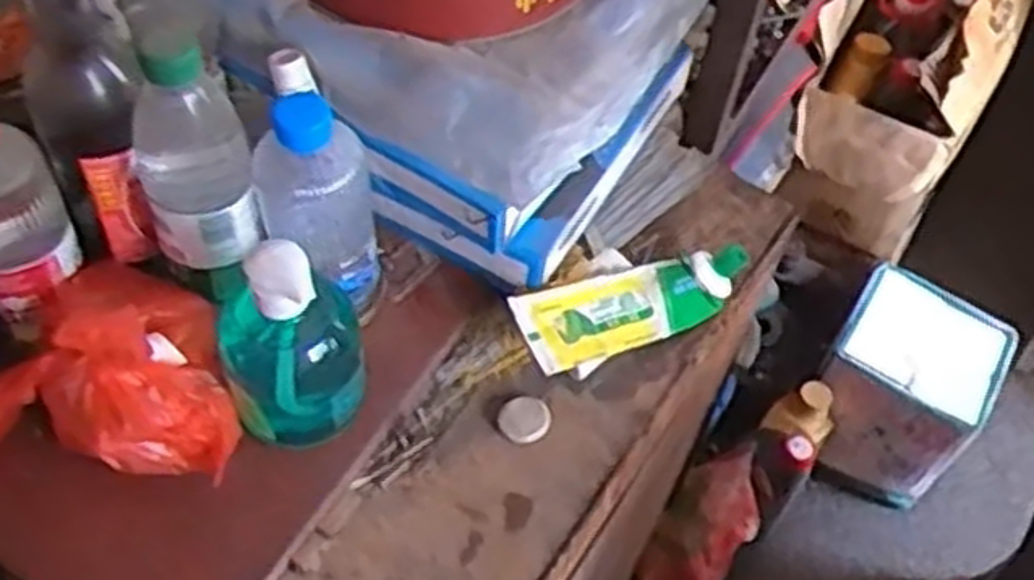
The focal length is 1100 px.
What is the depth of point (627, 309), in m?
0.74
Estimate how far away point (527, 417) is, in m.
0.73
